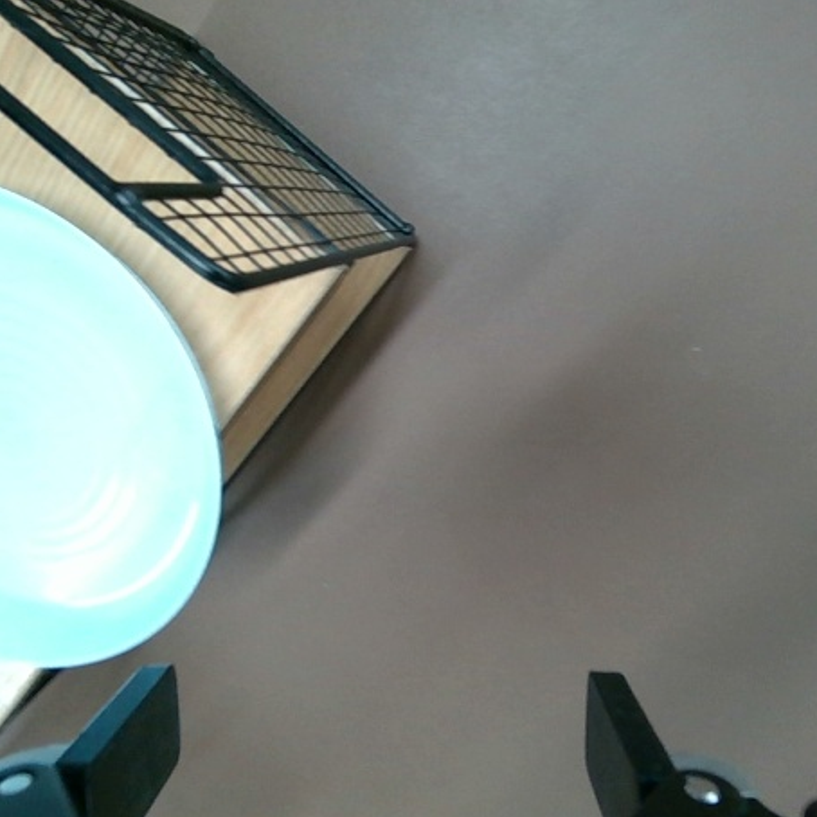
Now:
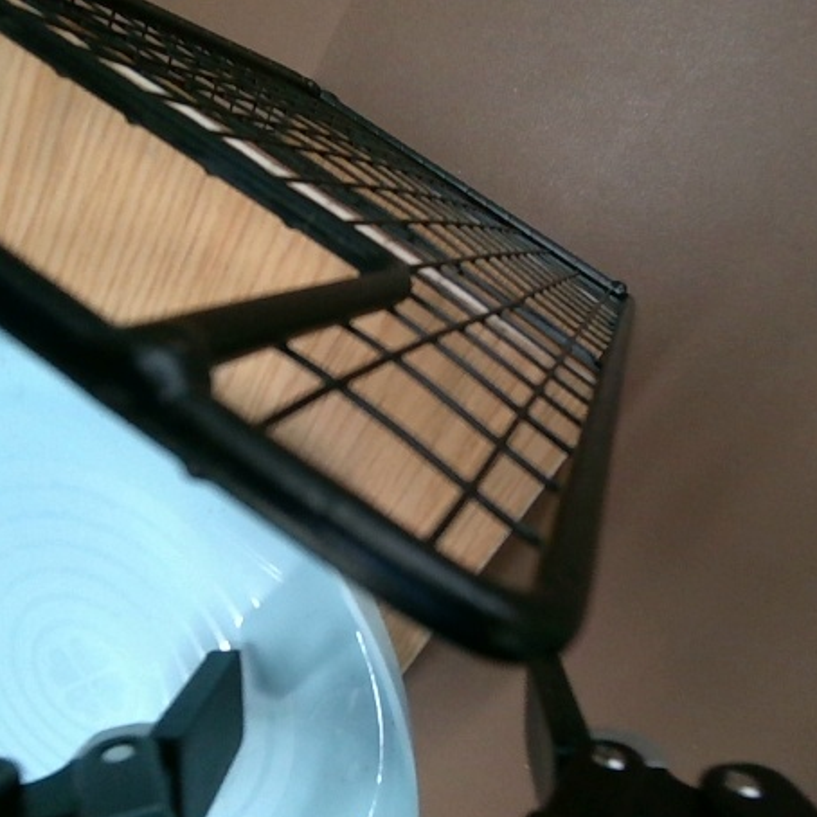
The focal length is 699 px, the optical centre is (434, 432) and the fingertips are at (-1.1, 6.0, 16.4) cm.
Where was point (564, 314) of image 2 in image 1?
[335, 229]
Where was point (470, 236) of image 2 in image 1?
[285, 175]
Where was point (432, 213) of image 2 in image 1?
[261, 157]
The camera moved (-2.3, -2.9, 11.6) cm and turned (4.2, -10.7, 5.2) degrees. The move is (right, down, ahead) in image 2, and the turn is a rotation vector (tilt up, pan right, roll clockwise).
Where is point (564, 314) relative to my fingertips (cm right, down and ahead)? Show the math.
In image 1: (335, 229)
Lens distortion: small
Corrected for the turn = (335, 229) rotated by (-4.2, 10.7, -5.2) degrees = (452, 289)
Shift in x = 452 - 564 = -112 px
Pixels from centre = 452 - 434 = 18 px
Depth = (focal length · move right - pixels from centre · move ahead) / shift = (699 · (-2.3) - 18 · 11.6) / (-112) = (-1607.7 - 208.8) / (-112) = -1816.5 / (-112) = 16.2 cm
Right of the camera = (x - centre x) · depth / focal length = (564 - 434) · 16.2 / 699 = 3.0 cm
Down from the camera = (y - centre y) · depth / focal length = (314 - 432) · 16.2 / 699 = -2.7 cm
Offset = (right, down, depth) - fingertips = (3.0, -2.7, 16.2) - (-1.1, 6.0, 16.4) = (4.1, -8.7, -0.2) cm
Between the fingers? no
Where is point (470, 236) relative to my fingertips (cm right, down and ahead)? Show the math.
In image 1: (285, 175)
Lens distortion: small
Corrected for the turn = (285, 175) rotated by (-4.2, 10.7, -5.2) degrees = (400, 245)
Shift in x = 400 - 470 = -70 px
Pixels from centre = 400 - 434 = -34 px
Depth = (focal length · move right - pixels from centre · move ahead) / shift = (699 · (-2.3) - (-34) · 11.6) / (-70) = (-1607.7 - (-394.4)) / (-70) = -1213.3 / (-70) = 17.3 cm
Right of the camera = (x - centre x) · depth / focal length = (470 - 434) · 17.3 / 699 = 0.9 cm
Down from the camera = (y - centre y) · depth / focal length = (236 - 432) · 17.3 / 699 = -4.9 cm
Offset = (right, down, depth) - fingertips = (0.9, -4.9, 17.3) - (-1.1, 6.0, 16.4) = (2.0, -10.9, 0.9) cm
Between the fingers? no
